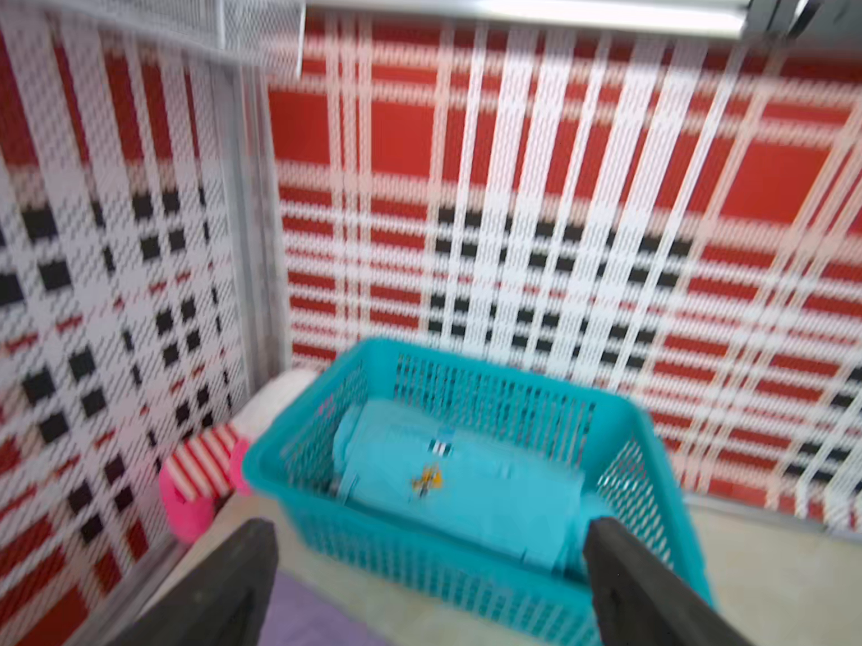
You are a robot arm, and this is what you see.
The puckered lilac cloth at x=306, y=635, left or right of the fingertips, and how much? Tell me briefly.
For the puckered lilac cloth: 92 mm left.
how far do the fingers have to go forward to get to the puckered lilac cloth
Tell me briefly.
Roughly 96 mm.
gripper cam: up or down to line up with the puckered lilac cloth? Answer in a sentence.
Shift down.
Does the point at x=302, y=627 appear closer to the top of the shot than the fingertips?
No.
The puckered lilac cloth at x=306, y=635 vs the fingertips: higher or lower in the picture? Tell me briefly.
The puckered lilac cloth at x=306, y=635 is lower in the picture.
